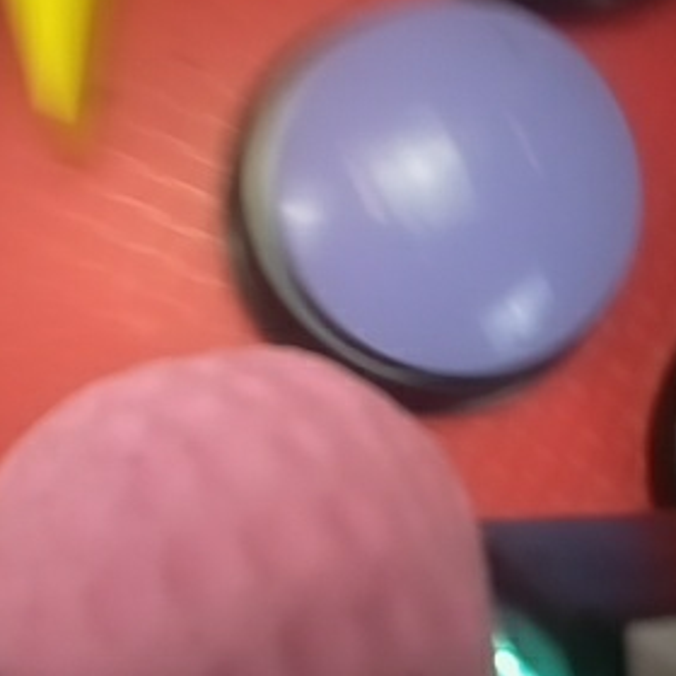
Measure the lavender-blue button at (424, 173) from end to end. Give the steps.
Physical size ≈ 7.3 cm
Edge pixels: (307, 56), (582, 331)
Size in the image = √((582 - 307)² + (331 - 56)²) = 389 px
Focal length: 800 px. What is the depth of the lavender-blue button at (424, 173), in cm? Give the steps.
Distance = focal length · physical size / size in the image = 800 · 7.3 / 389 = 15.0 cm
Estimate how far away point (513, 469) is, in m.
0.182
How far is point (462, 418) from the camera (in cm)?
18.1
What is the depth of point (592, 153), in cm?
14.7
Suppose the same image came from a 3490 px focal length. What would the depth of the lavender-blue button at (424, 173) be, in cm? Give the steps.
Distance = focal length · physical size / size in the image = 3490 · 7.3 / 389 = 65.5 cm
